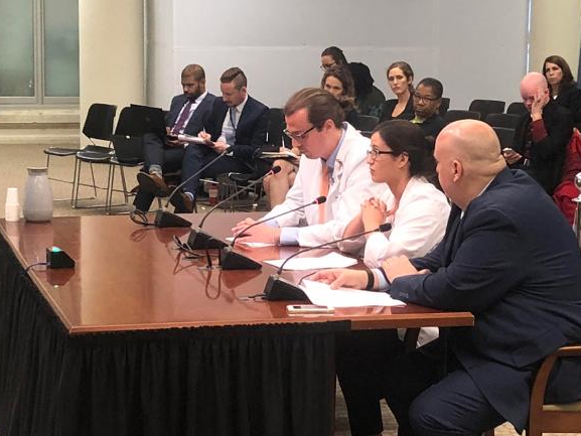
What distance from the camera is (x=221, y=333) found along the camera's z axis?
251cm

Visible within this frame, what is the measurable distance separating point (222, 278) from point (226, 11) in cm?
872

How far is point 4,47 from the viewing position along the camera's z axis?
1422cm

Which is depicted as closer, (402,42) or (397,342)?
(397,342)

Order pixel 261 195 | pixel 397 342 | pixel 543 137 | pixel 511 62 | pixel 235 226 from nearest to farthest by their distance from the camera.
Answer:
pixel 397 342 → pixel 235 226 → pixel 543 137 → pixel 261 195 → pixel 511 62

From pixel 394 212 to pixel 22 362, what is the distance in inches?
52.5

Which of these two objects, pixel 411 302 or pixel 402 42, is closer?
pixel 411 302

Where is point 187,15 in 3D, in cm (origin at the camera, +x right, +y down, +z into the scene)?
(-116, -228, 1138)

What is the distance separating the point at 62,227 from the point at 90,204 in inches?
201

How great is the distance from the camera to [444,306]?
2.71 meters

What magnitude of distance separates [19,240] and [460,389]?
176cm

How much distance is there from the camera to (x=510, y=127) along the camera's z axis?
8.01 m

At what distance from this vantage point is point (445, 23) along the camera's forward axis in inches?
461

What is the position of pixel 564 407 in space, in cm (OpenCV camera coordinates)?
(74, 51, 273)

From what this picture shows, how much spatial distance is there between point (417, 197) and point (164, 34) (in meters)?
8.78

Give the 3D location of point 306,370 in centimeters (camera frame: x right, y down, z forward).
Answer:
(4, 39, 259)

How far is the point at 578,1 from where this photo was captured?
10.3 m

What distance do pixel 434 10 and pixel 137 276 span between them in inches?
365

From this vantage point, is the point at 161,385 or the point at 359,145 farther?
the point at 359,145

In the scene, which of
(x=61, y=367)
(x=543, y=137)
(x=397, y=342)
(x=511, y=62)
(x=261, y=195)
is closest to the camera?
(x=61, y=367)

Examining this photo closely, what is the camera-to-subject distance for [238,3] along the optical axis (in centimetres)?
1143

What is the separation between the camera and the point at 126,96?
11964mm

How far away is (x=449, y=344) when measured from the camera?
2911 mm
